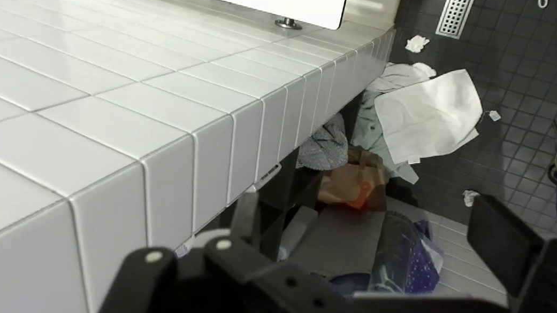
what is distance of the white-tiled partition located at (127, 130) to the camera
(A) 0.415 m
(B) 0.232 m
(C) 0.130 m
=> (A) 0.415 m
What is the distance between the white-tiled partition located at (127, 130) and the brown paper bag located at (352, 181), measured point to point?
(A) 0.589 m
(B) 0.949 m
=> (B) 0.949 m
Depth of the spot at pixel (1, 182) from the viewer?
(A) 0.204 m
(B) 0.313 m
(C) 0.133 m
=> (B) 0.313 m
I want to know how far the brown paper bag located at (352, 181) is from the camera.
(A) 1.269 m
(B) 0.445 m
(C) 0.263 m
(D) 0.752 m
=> (A) 1.269 m
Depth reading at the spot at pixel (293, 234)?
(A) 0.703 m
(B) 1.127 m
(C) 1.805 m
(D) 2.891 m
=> (B) 1.127 m
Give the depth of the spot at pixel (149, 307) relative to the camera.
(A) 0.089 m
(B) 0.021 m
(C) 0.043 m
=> (A) 0.089 m
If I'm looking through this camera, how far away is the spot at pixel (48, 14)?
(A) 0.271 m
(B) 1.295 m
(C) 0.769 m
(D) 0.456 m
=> (C) 0.769 m
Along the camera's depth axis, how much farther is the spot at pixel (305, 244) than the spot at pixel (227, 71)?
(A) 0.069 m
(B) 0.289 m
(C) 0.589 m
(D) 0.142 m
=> (C) 0.589 m
